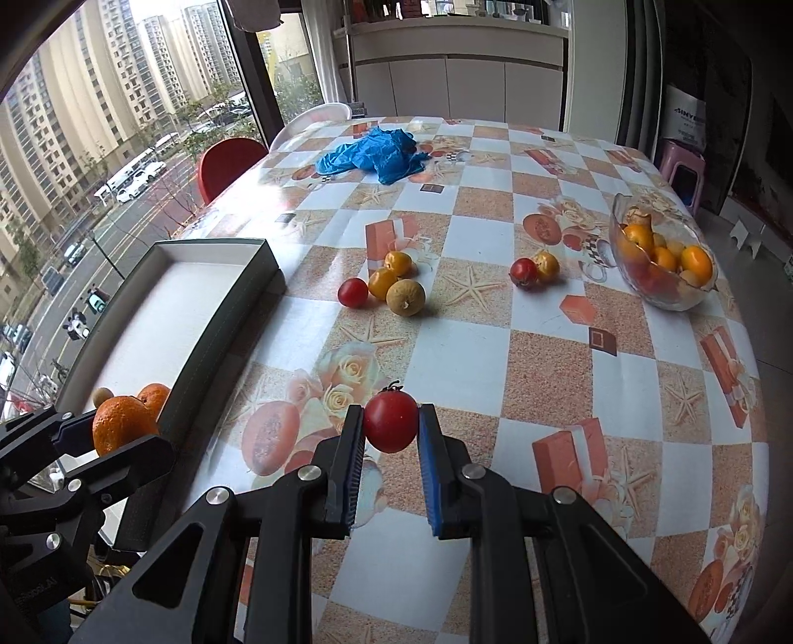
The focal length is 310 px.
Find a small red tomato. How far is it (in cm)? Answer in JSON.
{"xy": [392, 421], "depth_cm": 10.9}
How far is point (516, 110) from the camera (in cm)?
109.8
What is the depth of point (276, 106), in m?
1.02
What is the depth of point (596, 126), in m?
0.90
